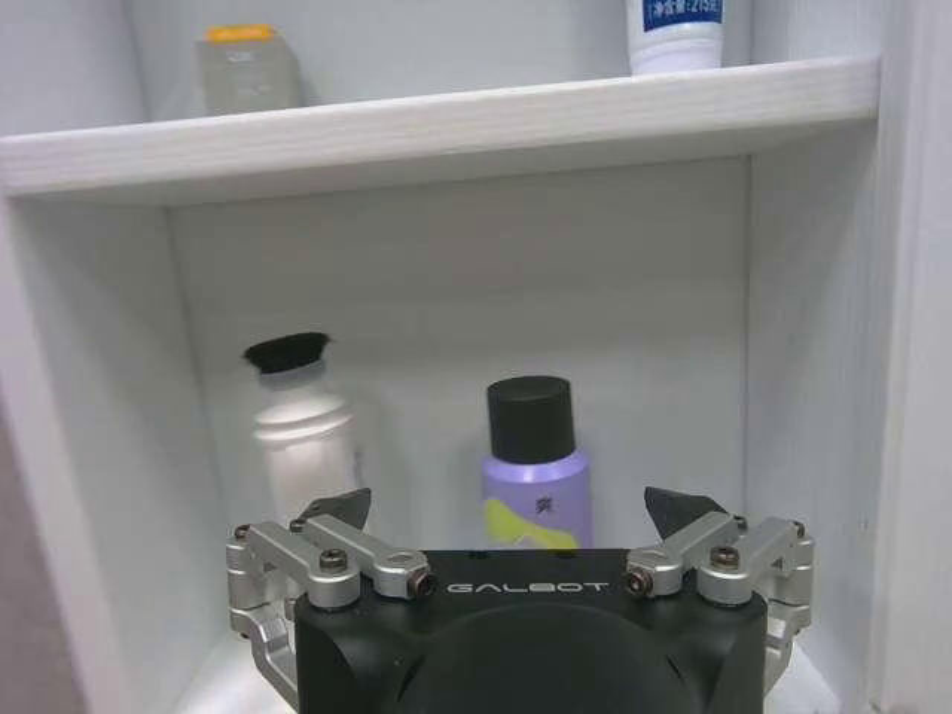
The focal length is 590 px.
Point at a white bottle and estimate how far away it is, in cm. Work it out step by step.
Location: (676, 36)
Endpoints: (629, 37), (722, 37)
Span in the image = 722 - 629 = 93 px
True span ≈ 3.3 cm
Distance from the camera = focal length * true span / span in the image = 590 * 3.3 / 93 = 20.9 cm
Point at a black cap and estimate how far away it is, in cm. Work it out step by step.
Location: (530, 408)
Endpoints: (528, 376), (534, 464)
Span in the image = sqrt((534 - 528)^2 + (464 - 376)^2) = 88 px
True span ≈ 3.4 cm
Distance from the camera = focal length * true span / span in the image = 590 * 3.4 / 88 = 22.8 cm
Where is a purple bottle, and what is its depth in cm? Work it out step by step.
Location: (537, 497)
Endpoints: (483, 465), (587, 460)
Span in the image = sqrt((587 - 483)^2 + (465 - 460)^2) = 104 px
True span ≈ 4.0 cm
Distance from the camera = focal length * true span / span in the image = 590 * 4.0 / 104 = 22.7 cm
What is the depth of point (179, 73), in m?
0.251
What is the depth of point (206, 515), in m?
0.273
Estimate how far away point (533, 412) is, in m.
0.214
